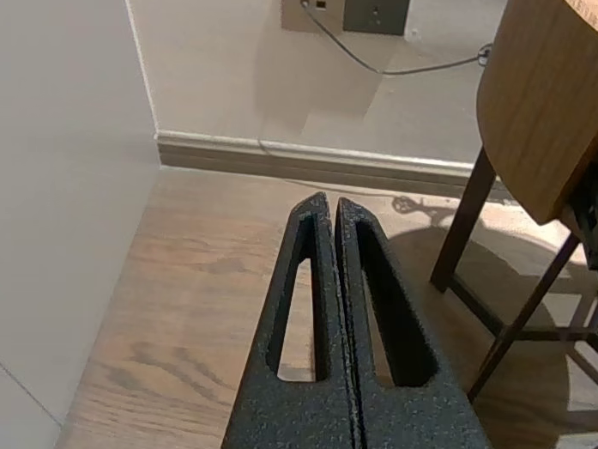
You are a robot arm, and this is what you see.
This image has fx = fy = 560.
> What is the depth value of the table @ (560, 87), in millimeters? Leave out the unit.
364
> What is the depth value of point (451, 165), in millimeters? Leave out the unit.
894
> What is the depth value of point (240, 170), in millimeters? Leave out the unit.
936
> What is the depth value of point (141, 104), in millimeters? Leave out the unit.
818
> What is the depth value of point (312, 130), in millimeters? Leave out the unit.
870
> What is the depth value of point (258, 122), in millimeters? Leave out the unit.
864
